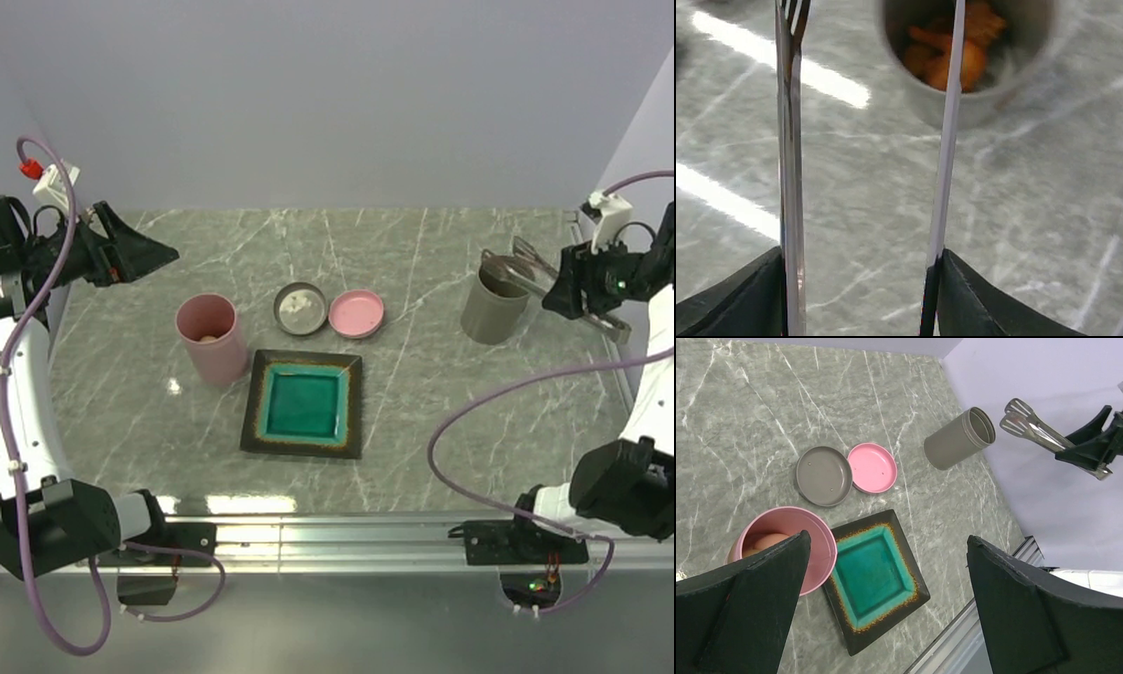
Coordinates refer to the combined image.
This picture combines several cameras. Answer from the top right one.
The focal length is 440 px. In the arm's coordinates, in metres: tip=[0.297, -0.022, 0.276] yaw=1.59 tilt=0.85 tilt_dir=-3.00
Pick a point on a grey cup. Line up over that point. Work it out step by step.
Grey cup: pixel (967, 29)
Spot straight below the gripper: (915, 213)
Error right in the image ≈ 0.046 m
Error up in the image ≈ 0.150 m
Image right, in the arm's axes = (cos(yaw), sin(yaw)) = (cos(1.59), sin(1.59)) = (-0.019, 1.000)
Image up, in the arm's axes = (-sin(yaw), cos(yaw)) = (-1.000, -0.019)
Move = error right × image right + error up × image up = 0.046 × (-0.019, 1.000) + 0.150 × (-1.000, -0.019) = (-0.151, 0.043) m
Target = tip + move = (0.297, -0.022) + (-0.151, 0.043) = (0.146, 0.021) m
Length of the move = √((-0.151)² + 0.043²) = 0.157 m
Lined up before moving (within 0.02 m)? 0.157 ≥ 0.02, so no
